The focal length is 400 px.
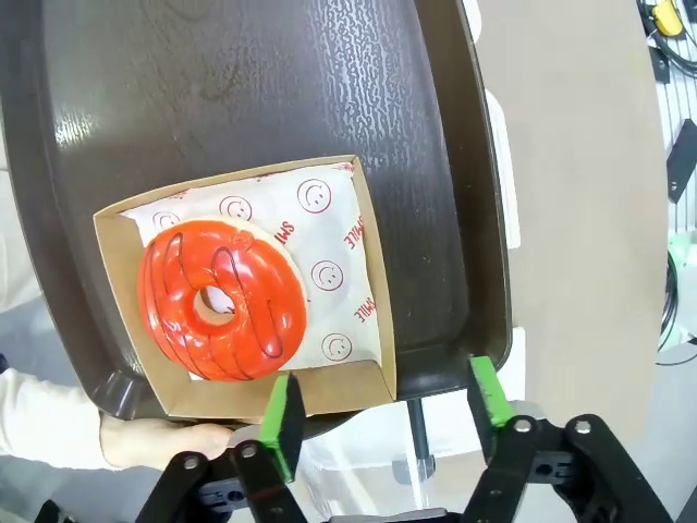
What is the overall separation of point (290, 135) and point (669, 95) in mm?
675

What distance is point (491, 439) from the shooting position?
4.05 inches

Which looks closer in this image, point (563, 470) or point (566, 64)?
point (563, 470)

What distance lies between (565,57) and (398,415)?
1.603 ft

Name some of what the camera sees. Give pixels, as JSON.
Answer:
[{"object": "red donut", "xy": [219, 302]}, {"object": "brown box", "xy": [328, 396]}]

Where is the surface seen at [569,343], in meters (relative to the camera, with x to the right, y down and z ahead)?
(0.293, 0.101, 0.459)

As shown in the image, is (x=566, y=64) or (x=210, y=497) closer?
(x=210, y=497)

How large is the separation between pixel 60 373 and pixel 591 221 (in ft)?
7.212

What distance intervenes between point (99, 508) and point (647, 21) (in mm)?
3555

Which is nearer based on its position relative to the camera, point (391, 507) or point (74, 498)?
point (391, 507)

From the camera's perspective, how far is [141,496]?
192.1 cm

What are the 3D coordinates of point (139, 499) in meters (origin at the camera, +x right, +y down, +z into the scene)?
(-1.306, 1.462, 1.940)

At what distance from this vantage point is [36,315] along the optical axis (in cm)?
150.8

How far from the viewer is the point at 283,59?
20.7cm

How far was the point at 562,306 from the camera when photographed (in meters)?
0.444

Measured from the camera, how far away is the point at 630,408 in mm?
493

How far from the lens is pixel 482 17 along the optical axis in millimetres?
347

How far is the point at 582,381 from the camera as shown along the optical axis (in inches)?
18.80
